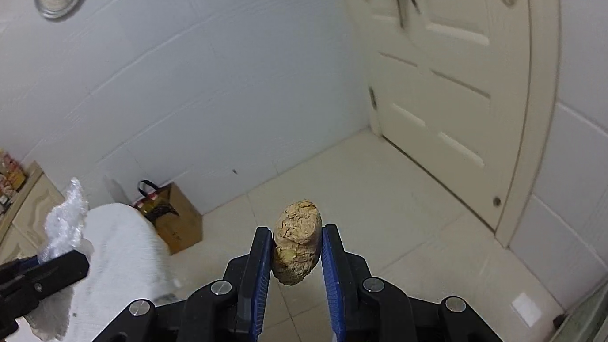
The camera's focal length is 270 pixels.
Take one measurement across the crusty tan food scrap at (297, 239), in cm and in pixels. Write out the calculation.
Real size ≈ 3.7 cm
Edge pixels: (294, 285), (300, 201)
Size in pixels = √((300 - 294)² + (285 - 201)²) = 84 px
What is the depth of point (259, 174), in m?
1.393
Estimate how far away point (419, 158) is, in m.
1.108
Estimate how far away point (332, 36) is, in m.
1.142
